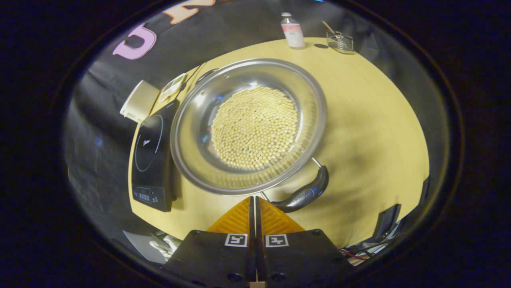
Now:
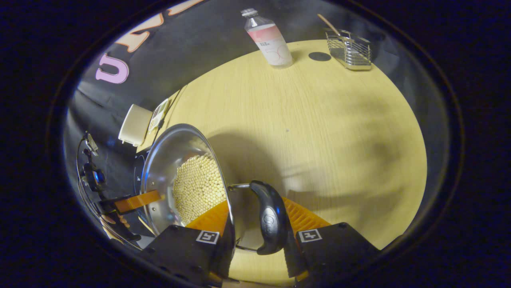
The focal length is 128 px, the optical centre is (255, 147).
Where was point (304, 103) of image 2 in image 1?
[319, 64]
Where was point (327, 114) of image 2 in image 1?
[334, 69]
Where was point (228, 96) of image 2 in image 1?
hidden
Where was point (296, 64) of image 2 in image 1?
[307, 48]
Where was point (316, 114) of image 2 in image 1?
[328, 69]
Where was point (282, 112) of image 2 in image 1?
[308, 68]
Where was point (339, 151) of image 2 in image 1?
[348, 83]
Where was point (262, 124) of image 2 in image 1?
hidden
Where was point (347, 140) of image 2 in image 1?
[349, 79]
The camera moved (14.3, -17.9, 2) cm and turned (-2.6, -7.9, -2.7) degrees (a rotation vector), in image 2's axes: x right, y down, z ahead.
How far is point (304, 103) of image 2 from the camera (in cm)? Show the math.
Same point in image 1: (319, 64)
Lens distortion: too large to triangulate
Estimated depth ~ 19.5 cm
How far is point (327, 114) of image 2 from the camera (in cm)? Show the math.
Same point in image 1: (334, 69)
Lens distortion: too large to triangulate
Estimated depth ~ 17.3 cm
